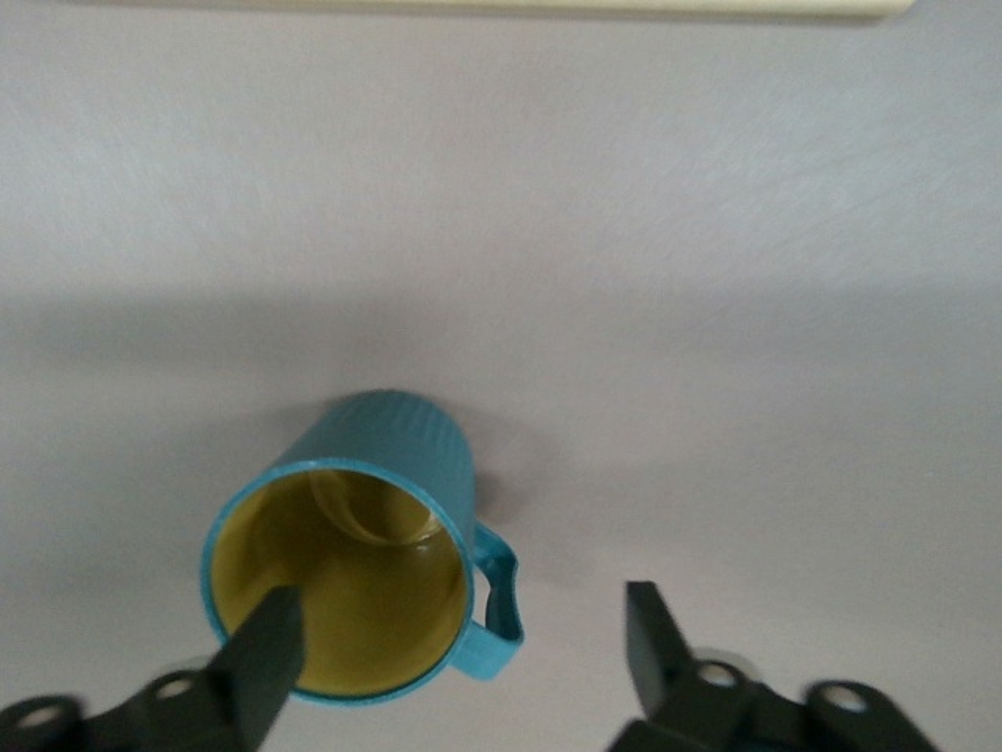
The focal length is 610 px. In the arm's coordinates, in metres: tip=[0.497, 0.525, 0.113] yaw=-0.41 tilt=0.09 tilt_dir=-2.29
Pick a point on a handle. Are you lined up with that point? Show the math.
Handle: at (489, 646)
Spot straight below the gripper: (471, 556)
Error right in the picture: about 0.004 m
Error up in the picture: about -0.045 m
Picture right, in the arm's axes = (cos(yaw), sin(yaw)) = (cos(-0.41), sin(-0.41)) = (0.917, -0.399)
Picture up, in the arm's axes = (-sin(yaw), cos(yaw)) = (0.399, 0.917)
Move = error right * picture right + error up * picture up = 0.004 * (0.917, -0.399) + (-0.045) * (0.399, 0.917) = (-0.014, -0.043) m
New position = tip + move = (0.497, 0.525) + (-0.014, -0.043) = (0.483, 0.482) m
Distance to move = sqrt((-0.014)^2 + (-0.043)^2) = 0.045 m
Lined up (within 0.02 m)? 0.045 >= 0.02, so no
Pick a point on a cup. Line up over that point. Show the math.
Cup: at (360, 517)
Spot straight below the gripper: (471, 556)
Error right in the picture: about -0.054 m
Error up in the picture: about -0.019 m (measured parallel to the ground, though from here the point appears above the landing spot)
Picture right, in the arm's axes = (cos(yaw), sin(yaw)) = (cos(-0.41), sin(-0.41)) = (0.917, -0.399)
Picture up, in the arm's axes = (-sin(yaw), cos(yaw)) = (0.399, 0.917)
Move = error right * picture right + error up * picture up = -0.054 * (0.917, -0.399) + (-0.019) * (0.399, 0.917) = (-0.057, 0.004) m
New position = tip + move = (0.497, 0.525) + (-0.057, 0.004) = (0.440, 0.529) m
Distance to move = sqrt((-0.057)^2 + 0.004^2) = 0.057 m
Lined up already (within 0.02 m)? 0.057 >= 0.02, so no
